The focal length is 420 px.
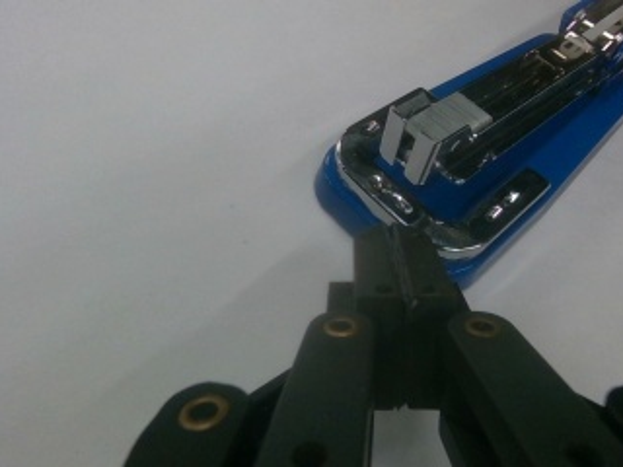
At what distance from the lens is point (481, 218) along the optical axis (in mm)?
111

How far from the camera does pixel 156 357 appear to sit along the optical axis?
0.341ft

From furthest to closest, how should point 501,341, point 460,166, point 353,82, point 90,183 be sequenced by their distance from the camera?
point 353,82 > point 90,183 > point 460,166 > point 501,341

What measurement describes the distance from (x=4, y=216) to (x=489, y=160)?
134mm

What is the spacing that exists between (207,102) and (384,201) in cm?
7.8

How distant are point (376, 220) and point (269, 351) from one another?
0.146 ft

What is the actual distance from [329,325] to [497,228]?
64mm

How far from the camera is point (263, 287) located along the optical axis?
114mm

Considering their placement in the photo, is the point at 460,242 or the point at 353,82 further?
the point at 353,82

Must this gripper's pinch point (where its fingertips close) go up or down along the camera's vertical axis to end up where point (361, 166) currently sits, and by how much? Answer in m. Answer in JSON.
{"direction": "up", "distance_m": 0.025}

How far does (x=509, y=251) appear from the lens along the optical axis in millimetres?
123

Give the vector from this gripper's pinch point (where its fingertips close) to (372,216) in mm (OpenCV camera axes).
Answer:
(-2, -11, 6)

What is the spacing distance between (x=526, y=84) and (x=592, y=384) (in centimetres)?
8.5

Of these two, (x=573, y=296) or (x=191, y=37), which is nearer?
(x=573, y=296)

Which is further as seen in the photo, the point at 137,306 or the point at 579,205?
the point at 579,205

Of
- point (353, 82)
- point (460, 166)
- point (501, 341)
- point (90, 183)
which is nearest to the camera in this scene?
point (501, 341)

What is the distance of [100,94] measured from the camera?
150 millimetres

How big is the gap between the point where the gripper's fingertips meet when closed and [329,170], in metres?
0.03

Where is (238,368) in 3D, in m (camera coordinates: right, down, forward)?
(-0.017, 0.033, 0.103)

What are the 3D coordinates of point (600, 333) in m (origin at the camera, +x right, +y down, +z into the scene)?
(0.080, 0.028, 0.110)

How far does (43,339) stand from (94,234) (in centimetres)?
3.0

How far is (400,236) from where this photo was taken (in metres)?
0.09

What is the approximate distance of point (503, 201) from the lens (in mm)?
114

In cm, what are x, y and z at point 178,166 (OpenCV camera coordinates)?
(-4.1, -2.1, 13.5)

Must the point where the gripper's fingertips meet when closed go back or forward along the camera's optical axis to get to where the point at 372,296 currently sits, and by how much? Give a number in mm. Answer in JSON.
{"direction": "back", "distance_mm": 38}

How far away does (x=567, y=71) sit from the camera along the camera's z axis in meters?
0.12

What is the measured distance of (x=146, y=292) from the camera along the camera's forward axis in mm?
113
